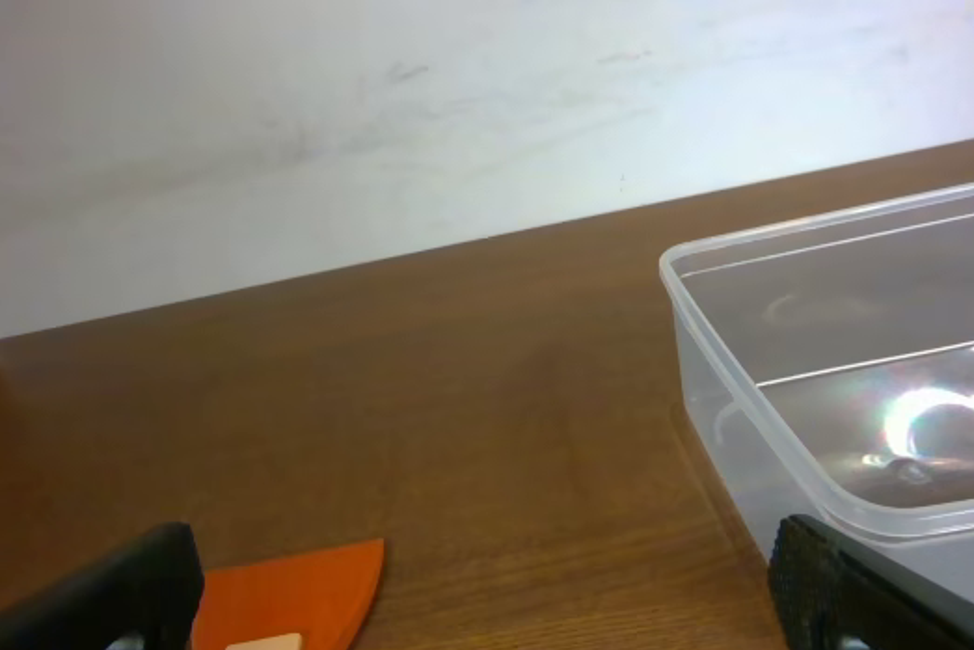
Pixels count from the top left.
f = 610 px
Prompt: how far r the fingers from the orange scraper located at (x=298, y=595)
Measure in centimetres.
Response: I'd put it at 22.8 centimeters.

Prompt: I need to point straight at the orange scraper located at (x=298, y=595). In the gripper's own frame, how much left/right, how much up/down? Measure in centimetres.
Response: Move the gripper 9.1 centimeters left and 16.3 centimeters down.

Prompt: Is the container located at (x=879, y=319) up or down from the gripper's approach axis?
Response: For pointing at the container located at (x=879, y=319), the required vertical shift in the end effector's frame is down.

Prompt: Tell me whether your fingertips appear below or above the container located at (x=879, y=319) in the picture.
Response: The fingertips appear below the container located at (x=879, y=319) in the picture.

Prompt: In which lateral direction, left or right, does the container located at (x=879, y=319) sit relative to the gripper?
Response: The answer is right.

